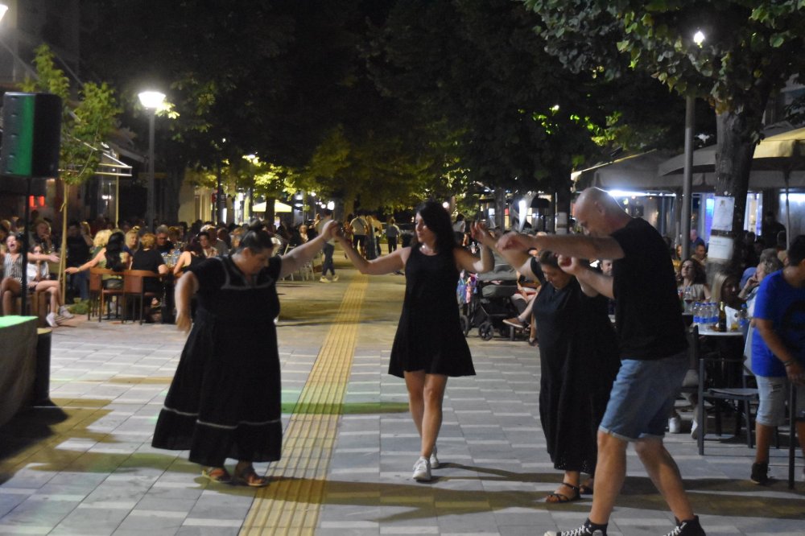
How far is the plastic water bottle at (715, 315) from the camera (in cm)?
982.0
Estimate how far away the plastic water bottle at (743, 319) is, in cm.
975.8
